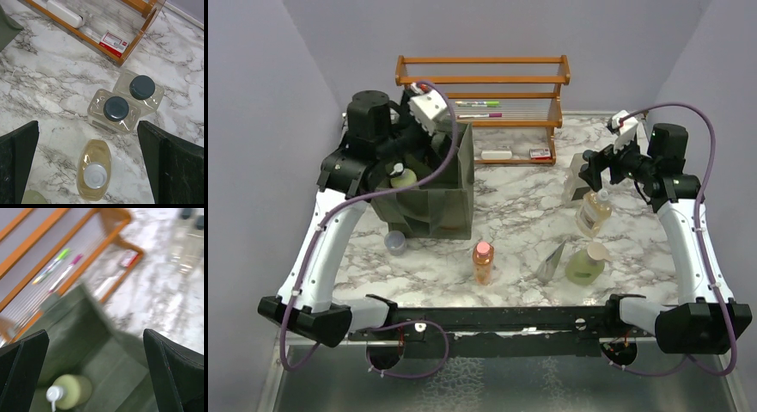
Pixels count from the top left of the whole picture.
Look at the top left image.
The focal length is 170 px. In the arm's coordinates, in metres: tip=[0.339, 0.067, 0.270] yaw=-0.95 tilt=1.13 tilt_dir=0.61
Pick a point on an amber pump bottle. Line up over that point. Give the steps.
Amber pump bottle: at (94, 170)
Spot straight below the gripper: (87, 136)
Gap right in the picture ≈ 0.008 m
Gap up in the picture ≈ -0.050 m
Picture right, in the arm's axes = (cos(yaw), sin(yaw)) = (cos(-0.95), sin(-0.95)) = (0.582, -0.813)
Picture up, in the arm's axes = (-sin(yaw), cos(yaw)) = (0.813, 0.582)
Move = gap right * picture right + gap up * picture up = 0.008 * (0.582, -0.813) + (-0.050) * (0.813, 0.582) = (-0.036, -0.036) m
New position = tip + move = (0.339, 0.067) + (-0.036, -0.036) = (0.303, 0.031) m
Distance to move = sqrt((-0.036)^2 + (-0.036)^2) = 0.051 m
Lined up before the move (within 0.02 m)? 0.051 >= 0.02, so no
